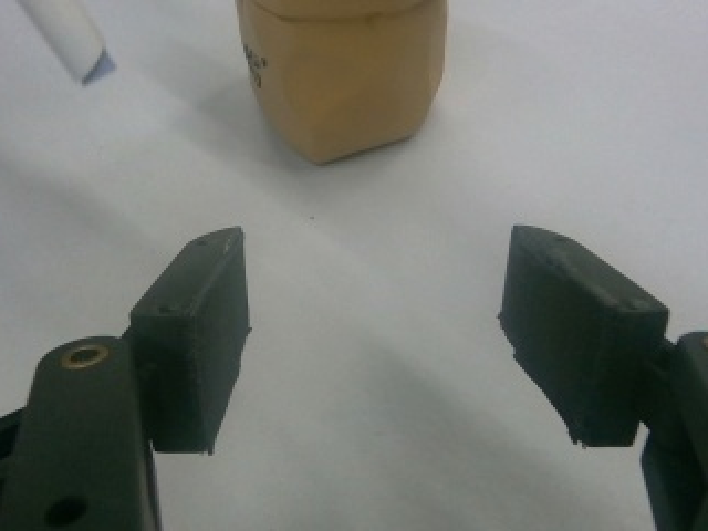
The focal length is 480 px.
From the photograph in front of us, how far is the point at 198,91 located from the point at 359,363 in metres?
0.14

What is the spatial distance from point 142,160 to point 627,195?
0.603 feet

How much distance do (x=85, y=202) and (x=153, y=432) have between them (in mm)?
134

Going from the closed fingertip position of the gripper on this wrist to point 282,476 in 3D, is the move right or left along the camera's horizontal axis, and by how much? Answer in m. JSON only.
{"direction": "left", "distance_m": 0.025}

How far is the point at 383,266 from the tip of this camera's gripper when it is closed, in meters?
0.05

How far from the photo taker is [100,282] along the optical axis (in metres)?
0.16

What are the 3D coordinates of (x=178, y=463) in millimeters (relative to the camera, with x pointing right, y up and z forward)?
(-47, -53, 126)

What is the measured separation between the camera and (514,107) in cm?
20.3

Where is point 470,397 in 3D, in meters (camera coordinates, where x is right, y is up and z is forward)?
(0.033, -0.037, 0.136)

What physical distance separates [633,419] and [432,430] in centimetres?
6.1

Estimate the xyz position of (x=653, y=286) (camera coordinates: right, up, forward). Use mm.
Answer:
(95, -7, 155)

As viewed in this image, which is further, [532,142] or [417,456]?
[532,142]

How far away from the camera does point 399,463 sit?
0.13 m

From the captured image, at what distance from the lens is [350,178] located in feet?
0.60

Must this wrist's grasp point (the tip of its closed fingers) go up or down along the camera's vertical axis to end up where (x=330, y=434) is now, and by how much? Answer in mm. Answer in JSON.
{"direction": "down", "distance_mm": 40}

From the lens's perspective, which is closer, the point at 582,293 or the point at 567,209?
the point at 582,293

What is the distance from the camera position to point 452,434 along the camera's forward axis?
13.0cm

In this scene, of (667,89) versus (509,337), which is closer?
(509,337)

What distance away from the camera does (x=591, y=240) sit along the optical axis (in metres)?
0.17

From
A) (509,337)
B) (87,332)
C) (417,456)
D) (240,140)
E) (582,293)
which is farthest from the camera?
(240,140)

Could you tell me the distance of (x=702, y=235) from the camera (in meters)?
0.17

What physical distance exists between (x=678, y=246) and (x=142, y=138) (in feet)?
0.67

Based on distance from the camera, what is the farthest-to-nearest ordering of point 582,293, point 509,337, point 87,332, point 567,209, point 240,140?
point 240,140 > point 567,209 > point 87,332 > point 509,337 > point 582,293

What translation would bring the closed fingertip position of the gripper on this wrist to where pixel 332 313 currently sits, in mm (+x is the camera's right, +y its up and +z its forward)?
(-13, -8, 38)

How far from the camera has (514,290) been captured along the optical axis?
0.10 meters

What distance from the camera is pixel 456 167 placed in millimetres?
184

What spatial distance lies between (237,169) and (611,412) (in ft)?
0.49
